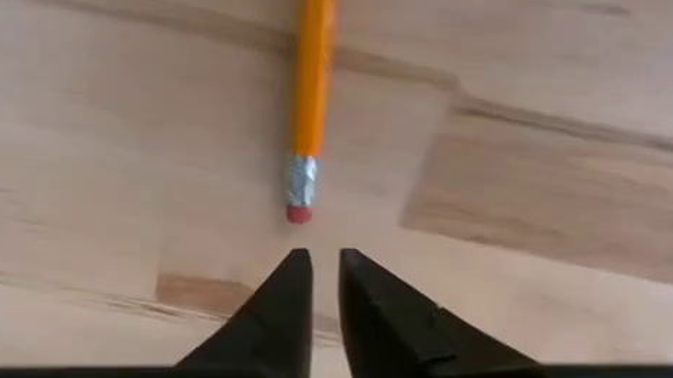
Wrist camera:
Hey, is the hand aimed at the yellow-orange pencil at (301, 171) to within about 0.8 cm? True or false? False.
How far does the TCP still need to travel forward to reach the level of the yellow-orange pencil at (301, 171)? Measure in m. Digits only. 0.019
